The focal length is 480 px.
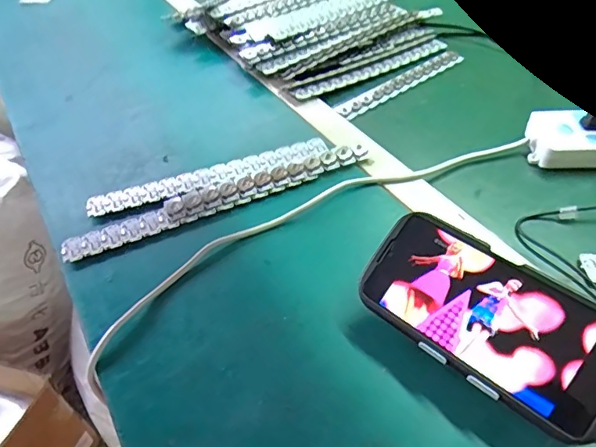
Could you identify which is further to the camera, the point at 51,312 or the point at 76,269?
the point at 51,312

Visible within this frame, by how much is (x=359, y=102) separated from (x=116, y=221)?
1.058ft

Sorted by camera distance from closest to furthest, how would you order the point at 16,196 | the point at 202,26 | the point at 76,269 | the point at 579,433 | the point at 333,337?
the point at 579,433
the point at 333,337
the point at 76,269
the point at 202,26
the point at 16,196

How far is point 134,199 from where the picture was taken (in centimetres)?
48.5

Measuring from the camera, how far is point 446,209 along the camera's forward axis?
0.453 m

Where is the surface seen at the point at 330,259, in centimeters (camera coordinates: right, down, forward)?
(2.8, 3.2, 41.7)

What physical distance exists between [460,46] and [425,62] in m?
0.069

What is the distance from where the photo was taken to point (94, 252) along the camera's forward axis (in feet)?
1.452

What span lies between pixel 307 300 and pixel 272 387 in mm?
76

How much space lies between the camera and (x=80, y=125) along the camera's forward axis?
0.593 m

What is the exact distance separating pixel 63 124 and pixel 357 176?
1.236ft

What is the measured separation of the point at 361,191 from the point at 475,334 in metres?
0.195

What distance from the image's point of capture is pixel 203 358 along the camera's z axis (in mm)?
364

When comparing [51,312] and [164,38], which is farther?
[51,312]

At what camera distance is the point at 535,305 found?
312 mm

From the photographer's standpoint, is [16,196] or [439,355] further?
[16,196]

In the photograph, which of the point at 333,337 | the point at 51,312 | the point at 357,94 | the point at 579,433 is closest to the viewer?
the point at 579,433

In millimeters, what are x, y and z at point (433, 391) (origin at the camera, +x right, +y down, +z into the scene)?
(94, 117, 332)

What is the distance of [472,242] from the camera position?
343 mm

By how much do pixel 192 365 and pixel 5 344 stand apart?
82.3 cm

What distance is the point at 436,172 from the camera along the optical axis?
1.626ft

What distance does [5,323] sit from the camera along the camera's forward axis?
0.958 metres

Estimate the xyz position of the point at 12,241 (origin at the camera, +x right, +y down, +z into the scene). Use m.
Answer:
(-0.511, 0.032, 0.857)
